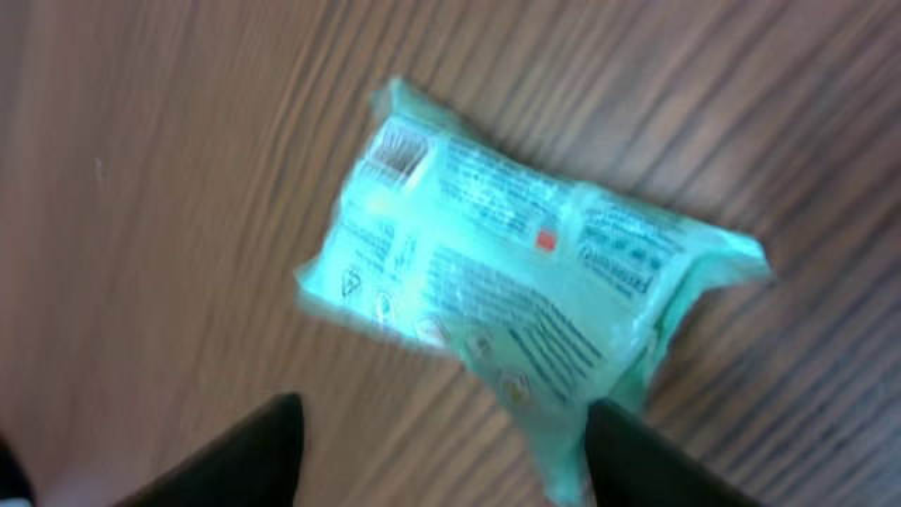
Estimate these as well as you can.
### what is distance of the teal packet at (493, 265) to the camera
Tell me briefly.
Roughly 133 mm from the viewpoint.

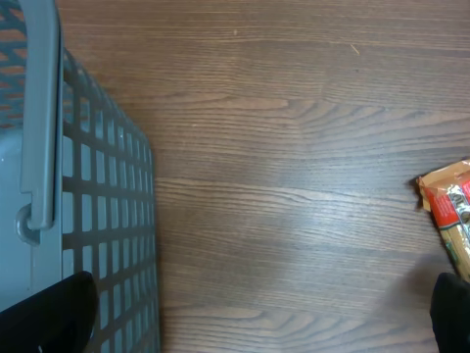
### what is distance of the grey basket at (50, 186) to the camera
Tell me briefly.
Roughly 165 mm from the viewpoint.

